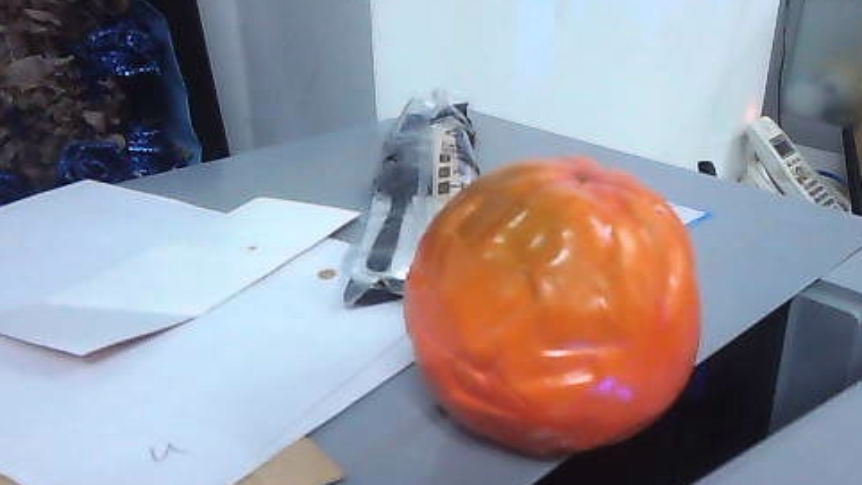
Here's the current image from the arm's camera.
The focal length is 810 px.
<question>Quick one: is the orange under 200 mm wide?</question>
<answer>yes</answer>
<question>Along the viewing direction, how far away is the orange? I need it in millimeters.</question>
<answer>183 mm or so.</answer>
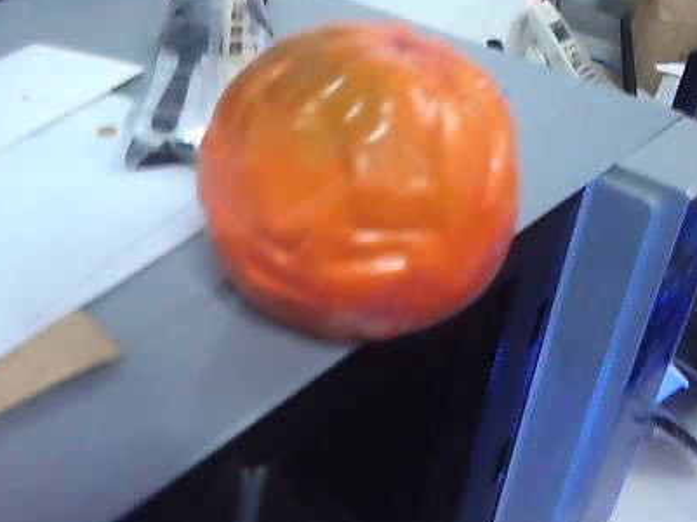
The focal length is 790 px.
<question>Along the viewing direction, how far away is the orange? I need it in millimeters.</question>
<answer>160 mm or so.</answer>
